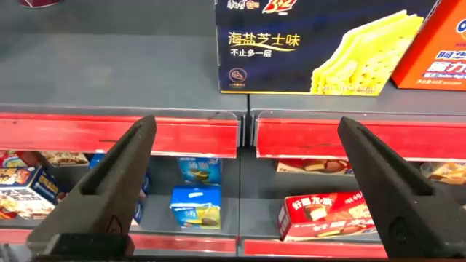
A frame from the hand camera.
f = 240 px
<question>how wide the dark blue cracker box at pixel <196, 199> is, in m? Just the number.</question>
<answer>0.101</answer>
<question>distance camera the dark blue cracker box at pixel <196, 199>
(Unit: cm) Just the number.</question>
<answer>48.4</answer>
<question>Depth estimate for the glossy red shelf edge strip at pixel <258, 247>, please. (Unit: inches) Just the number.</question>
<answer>21.8</answer>
